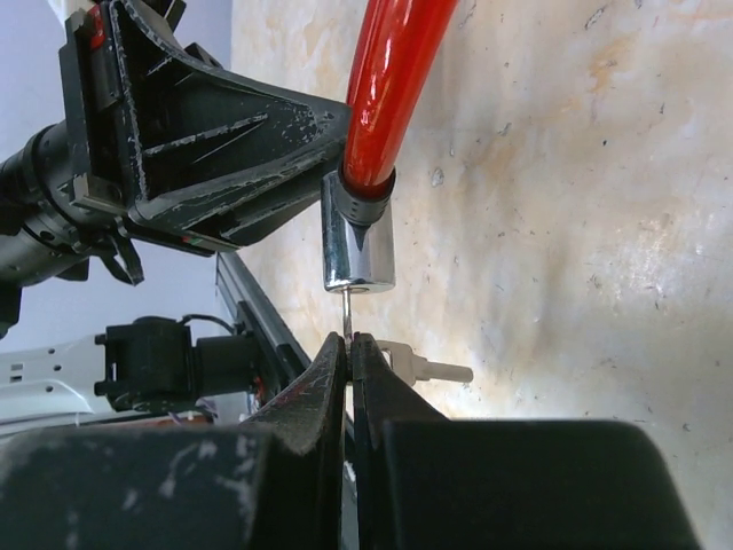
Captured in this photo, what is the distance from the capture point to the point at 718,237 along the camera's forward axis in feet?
0.340

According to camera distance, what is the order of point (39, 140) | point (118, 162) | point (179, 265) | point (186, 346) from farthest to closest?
point (179, 265) → point (186, 346) → point (39, 140) → point (118, 162)

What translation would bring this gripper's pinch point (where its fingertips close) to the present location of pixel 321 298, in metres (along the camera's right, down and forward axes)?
(-0.030, -0.005, 0.186)

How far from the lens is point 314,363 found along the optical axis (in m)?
0.111

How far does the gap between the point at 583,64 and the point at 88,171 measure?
169mm

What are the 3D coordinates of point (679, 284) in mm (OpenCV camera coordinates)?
(79, 2, 112)

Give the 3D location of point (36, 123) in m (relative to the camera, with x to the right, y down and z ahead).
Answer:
(-0.443, -0.208, 0.594)

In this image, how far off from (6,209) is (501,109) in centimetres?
21.3

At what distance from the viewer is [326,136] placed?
151 mm

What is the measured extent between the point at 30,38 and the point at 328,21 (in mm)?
494

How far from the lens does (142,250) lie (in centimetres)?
71.1

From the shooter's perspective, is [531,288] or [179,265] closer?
[531,288]

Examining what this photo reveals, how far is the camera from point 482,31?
17.1 cm

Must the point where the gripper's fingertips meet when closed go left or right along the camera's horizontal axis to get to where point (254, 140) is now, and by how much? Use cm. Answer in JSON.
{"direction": "left", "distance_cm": 3.7}

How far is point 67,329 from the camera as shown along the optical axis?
697 millimetres

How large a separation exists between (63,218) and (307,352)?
215 millimetres

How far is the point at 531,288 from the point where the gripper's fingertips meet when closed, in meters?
0.063

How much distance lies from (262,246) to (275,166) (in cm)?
34.4

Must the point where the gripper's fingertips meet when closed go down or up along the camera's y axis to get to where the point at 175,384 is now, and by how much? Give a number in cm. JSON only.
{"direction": "down", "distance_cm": 7.9}

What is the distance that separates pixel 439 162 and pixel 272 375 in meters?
0.300

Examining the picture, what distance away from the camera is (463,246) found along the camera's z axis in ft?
0.612

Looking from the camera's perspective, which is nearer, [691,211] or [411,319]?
[691,211]

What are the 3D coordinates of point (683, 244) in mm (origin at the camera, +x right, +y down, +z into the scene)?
(79, -8, 110)

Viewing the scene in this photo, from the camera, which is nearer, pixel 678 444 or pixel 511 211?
pixel 678 444

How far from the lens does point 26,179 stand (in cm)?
19.0

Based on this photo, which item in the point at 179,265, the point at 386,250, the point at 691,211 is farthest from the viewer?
the point at 179,265

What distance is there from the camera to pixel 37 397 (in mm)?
378
